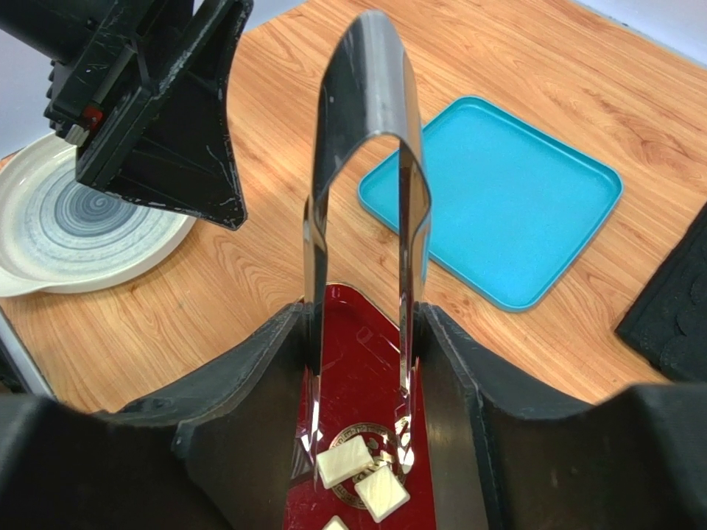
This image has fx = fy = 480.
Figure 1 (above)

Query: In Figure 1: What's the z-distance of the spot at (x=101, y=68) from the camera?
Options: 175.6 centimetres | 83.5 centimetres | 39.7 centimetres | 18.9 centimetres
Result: 18.9 centimetres
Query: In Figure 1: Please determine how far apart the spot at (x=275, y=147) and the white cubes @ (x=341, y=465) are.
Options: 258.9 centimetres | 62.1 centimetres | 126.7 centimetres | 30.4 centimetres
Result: 30.4 centimetres
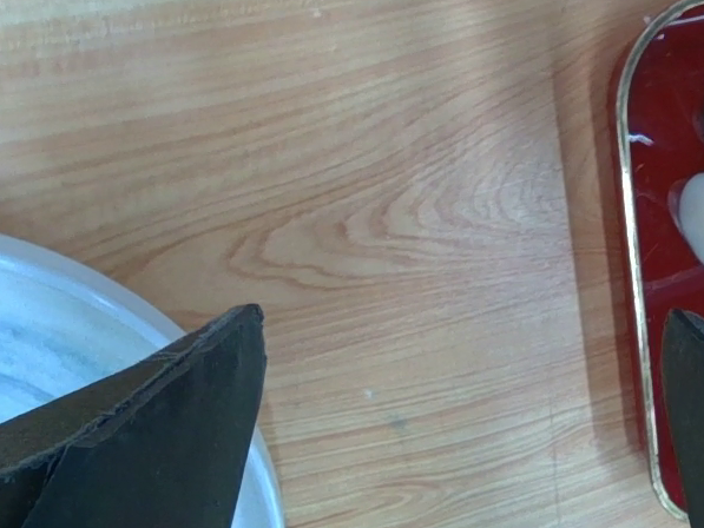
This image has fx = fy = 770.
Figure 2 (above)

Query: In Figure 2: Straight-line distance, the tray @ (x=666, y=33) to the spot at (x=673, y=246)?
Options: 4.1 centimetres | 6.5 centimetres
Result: 6.5 centimetres
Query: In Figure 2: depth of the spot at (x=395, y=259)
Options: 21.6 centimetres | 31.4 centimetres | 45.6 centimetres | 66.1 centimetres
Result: 21.6 centimetres
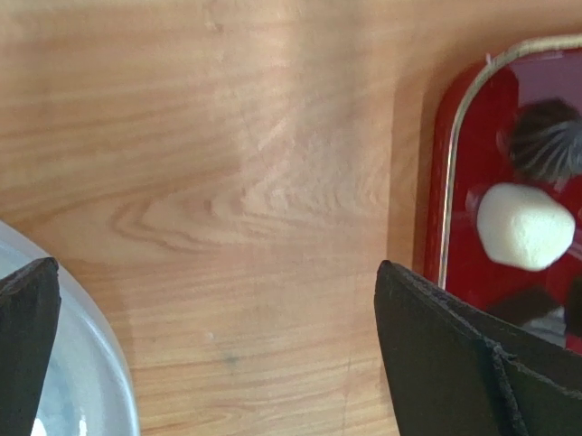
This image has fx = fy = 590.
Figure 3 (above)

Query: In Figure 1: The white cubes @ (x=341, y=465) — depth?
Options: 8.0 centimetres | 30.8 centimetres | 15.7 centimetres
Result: 30.8 centimetres
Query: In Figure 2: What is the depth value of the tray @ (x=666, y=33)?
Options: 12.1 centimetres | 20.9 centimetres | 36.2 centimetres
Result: 20.9 centimetres
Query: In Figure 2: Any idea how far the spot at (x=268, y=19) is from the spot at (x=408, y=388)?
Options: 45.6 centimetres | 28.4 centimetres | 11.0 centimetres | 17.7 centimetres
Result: 11.0 centimetres
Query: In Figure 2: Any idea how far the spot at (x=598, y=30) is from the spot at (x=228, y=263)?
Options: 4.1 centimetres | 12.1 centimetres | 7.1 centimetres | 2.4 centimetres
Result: 12.1 centimetres
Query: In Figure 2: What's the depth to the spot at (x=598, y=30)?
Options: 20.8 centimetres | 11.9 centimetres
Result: 20.8 centimetres
